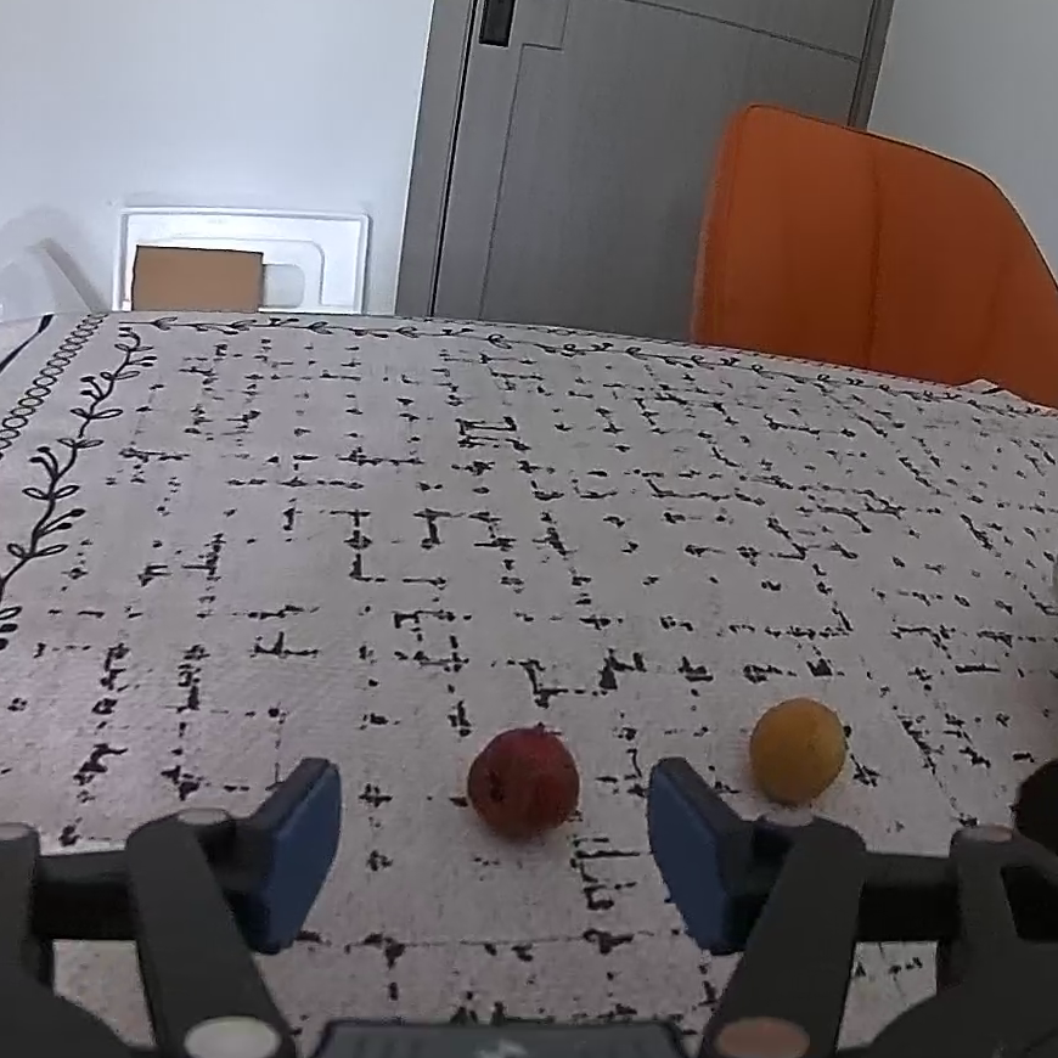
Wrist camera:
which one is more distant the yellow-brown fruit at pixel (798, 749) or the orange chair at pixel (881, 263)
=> the orange chair
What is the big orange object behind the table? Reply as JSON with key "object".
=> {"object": "chair"}
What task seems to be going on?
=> The gripper seems to be about to pick up the small red round object from the table.
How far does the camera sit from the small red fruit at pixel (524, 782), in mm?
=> 189 mm
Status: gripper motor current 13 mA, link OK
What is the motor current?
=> 13 mA
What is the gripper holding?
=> The gripper is open and isn't holding anything.
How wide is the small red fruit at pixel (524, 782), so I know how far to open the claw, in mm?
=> 25 mm
